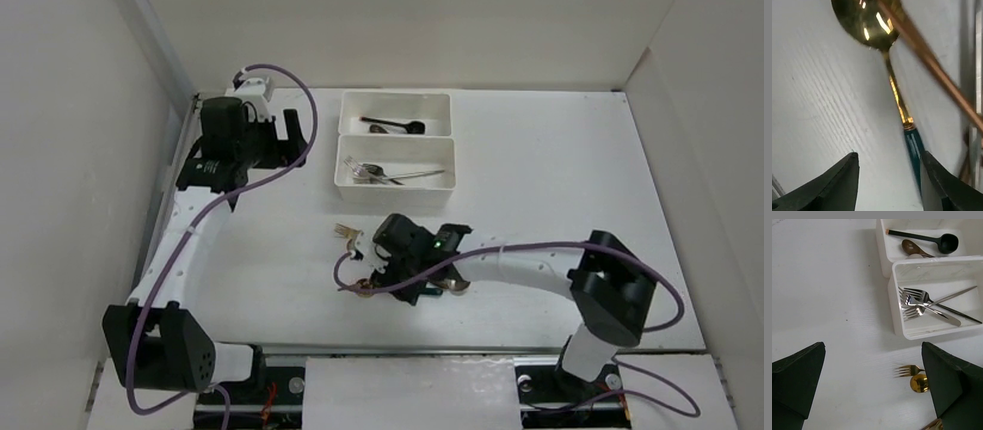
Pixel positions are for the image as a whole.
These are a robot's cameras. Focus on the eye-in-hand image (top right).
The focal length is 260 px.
### How deep is the copper handle seen at [952, 92] relative to the fingertips, in the gripper's pointing direction in centimetres? Tell me briefly.
Something like 3.7 centimetres.

### For alignment with the gold spoon seen at [896, 89], what lateral step should the arm take in centimetres? Tell me briefly.
0.4 centimetres right, approximately.

### How should I move, left or right, to get my gripper in line with the copper handle seen at [952, 92]? Tell me briefly.
Right.

